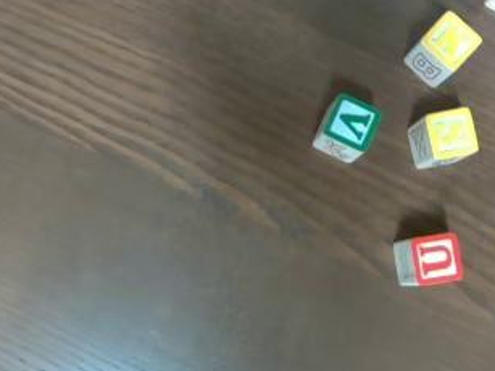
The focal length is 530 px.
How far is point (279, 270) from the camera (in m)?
0.358
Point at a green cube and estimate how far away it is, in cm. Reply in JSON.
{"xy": [345, 126], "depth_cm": 33.2}
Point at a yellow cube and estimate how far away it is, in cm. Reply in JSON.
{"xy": [444, 134], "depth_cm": 33.4}
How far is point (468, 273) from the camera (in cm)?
36.1
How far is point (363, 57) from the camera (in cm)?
36.6
